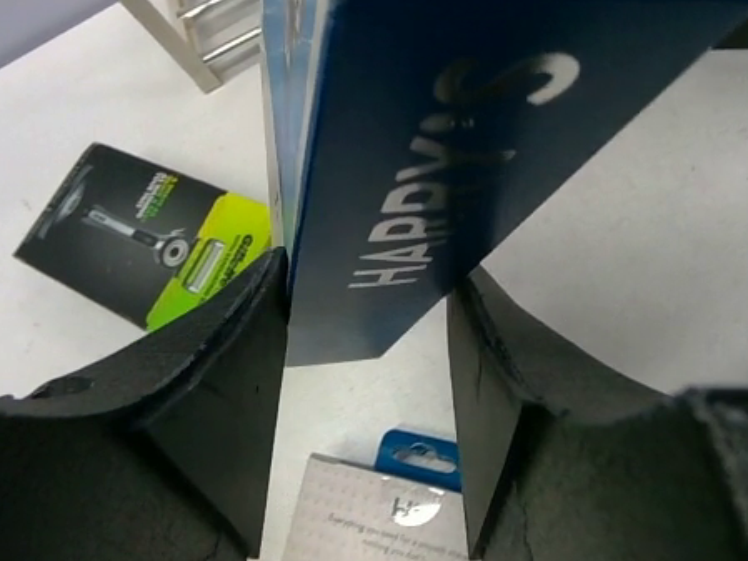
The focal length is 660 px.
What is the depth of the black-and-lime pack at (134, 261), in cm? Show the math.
Real size ≈ 9.5 cm
Opposite edges: (108, 309), (183, 175)
Apparent size = √((183 − 108)² + (309 − 175)²) = 154 px
Distance = focal length × real size ÷ apparent size = 660 × 9.5 ÷ 154 = 40.7 cm
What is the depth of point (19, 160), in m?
0.57
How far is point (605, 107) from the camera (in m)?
0.07
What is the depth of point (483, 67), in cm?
6.4
